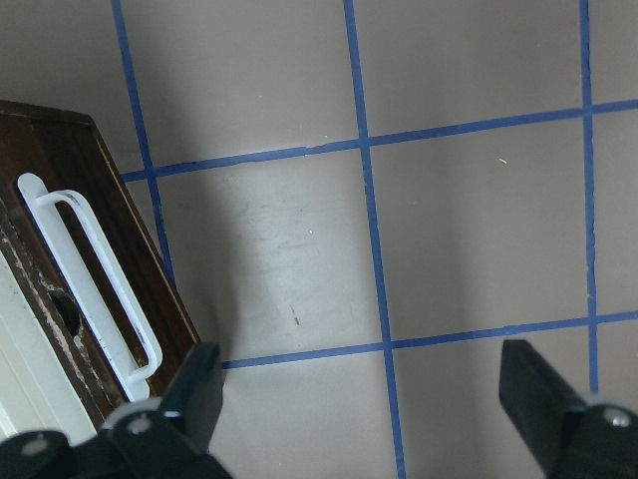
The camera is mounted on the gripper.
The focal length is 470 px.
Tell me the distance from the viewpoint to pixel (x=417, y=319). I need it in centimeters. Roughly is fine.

55 cm

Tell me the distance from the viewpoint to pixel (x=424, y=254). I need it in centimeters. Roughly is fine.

53 cm

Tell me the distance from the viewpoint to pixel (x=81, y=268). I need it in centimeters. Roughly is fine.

38 cm

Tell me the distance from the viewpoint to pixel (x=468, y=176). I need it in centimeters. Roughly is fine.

51 cm

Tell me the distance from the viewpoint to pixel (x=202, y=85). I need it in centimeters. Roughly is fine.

50 cm

